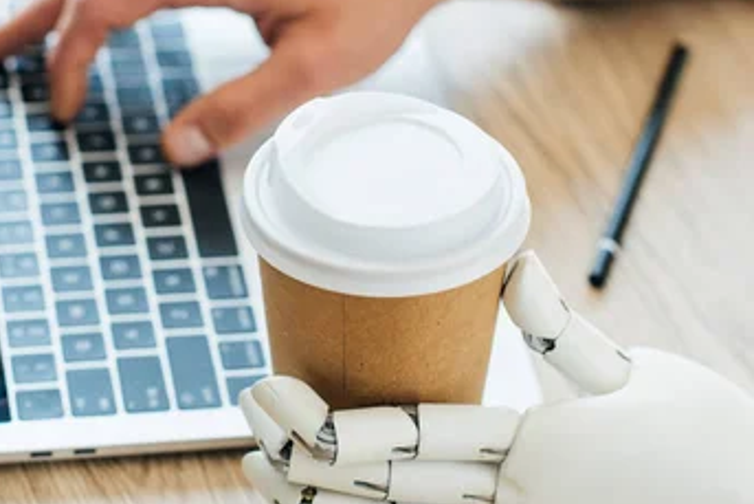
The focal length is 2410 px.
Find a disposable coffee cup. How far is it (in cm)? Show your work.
Location: (383, 247)
Edge pixels: (368, 93), (401, 403)
Size in the image = sqrt((401 - 368)**2 + (403 - 93)**2) = 312 px
Real size ~ 9.3 cm
Distance = focal length * real size / size in the image = 2410 * 9.3 / 312 = 71.8 cm
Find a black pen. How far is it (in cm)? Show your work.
Location: (638, 166)
Edge pixels: (594, 285), (684, 45)
Size in the image = sqrt((684 - 594)**2 + (285 - 45)**2) = 256 px
Real size ~ 9.9 cm
Distance = focal length * real size / size in the image = 2410 * 9.9 / 256 = 93.2 cm
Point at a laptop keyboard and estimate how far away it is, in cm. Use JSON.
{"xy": [97, 238], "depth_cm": 89.6}
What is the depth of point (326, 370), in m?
0.746
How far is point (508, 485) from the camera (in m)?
0.758
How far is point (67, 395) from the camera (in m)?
0.830
